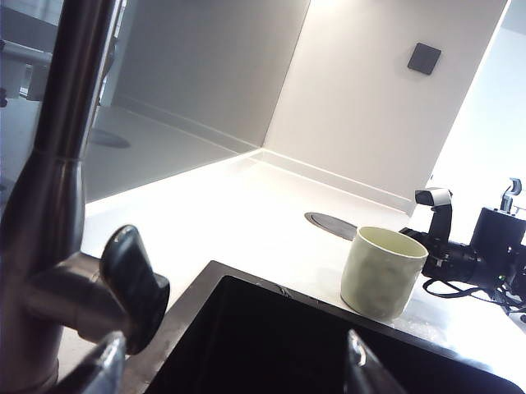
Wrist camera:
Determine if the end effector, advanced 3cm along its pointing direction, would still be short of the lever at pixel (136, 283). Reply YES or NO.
YES.

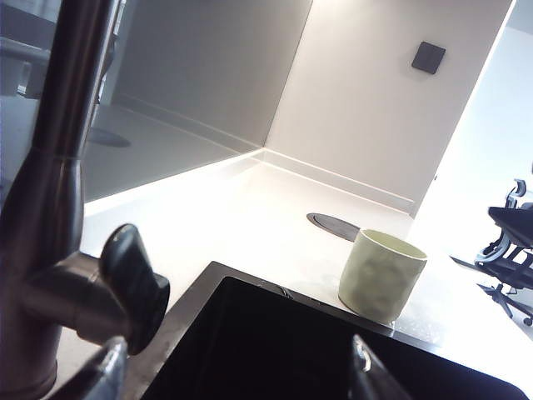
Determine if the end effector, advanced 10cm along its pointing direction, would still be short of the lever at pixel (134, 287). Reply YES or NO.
NO.

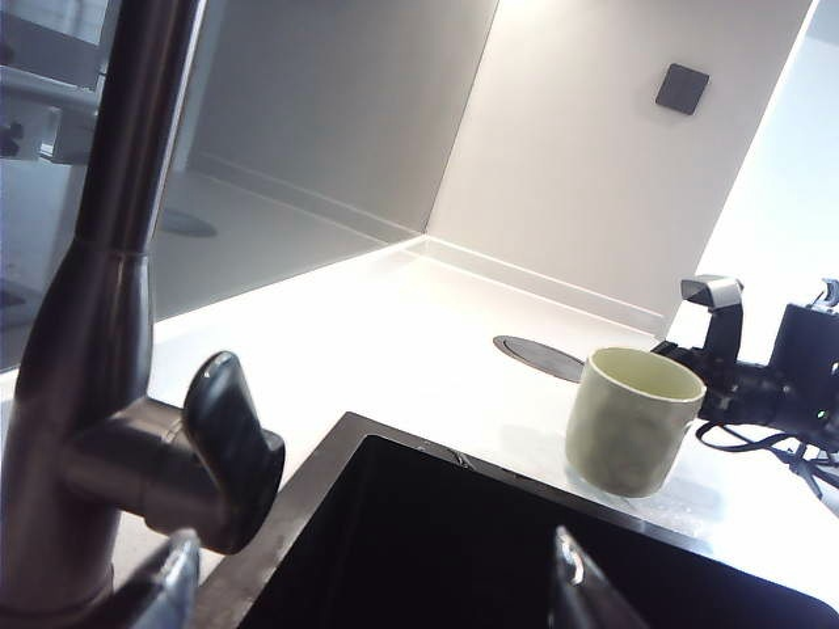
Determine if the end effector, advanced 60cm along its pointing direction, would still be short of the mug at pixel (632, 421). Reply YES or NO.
NO.

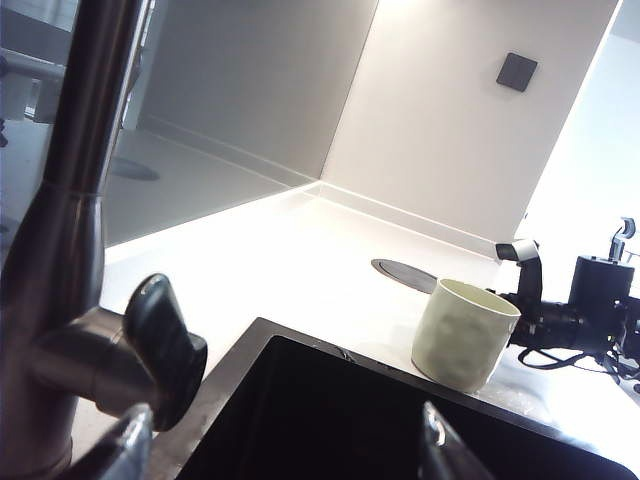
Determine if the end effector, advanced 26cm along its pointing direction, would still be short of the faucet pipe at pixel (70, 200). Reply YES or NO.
NO.

